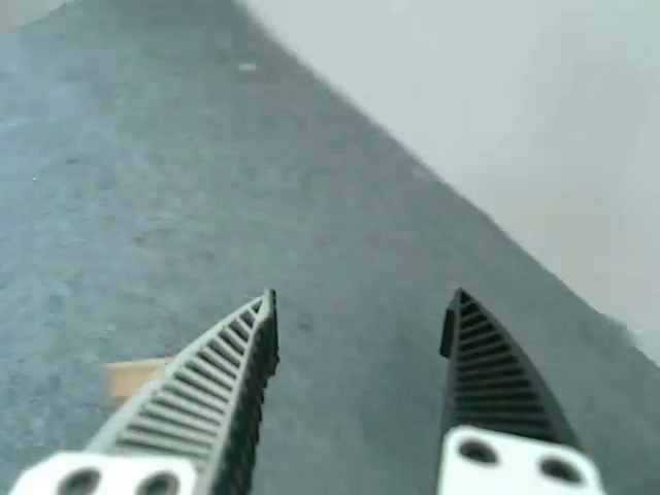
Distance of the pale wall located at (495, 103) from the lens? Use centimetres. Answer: The pale wall located at (495, 103) sits about 39.2cm away.
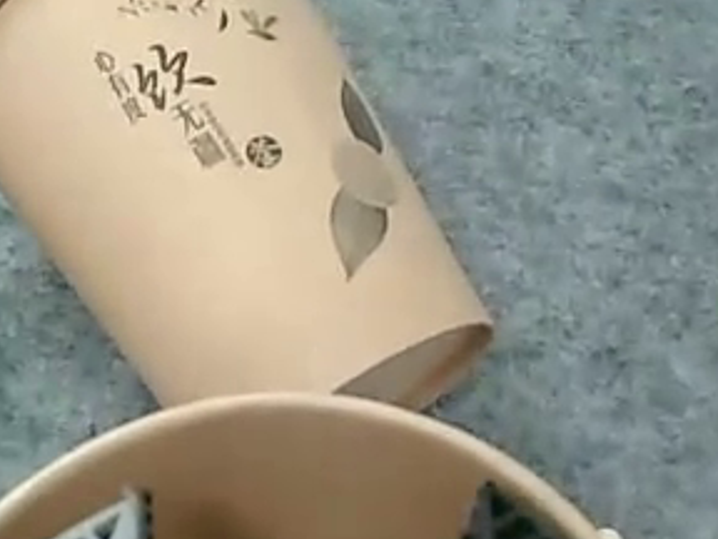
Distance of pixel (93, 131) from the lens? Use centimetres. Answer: Pixel (93, 131) sits about 17.6cm away.
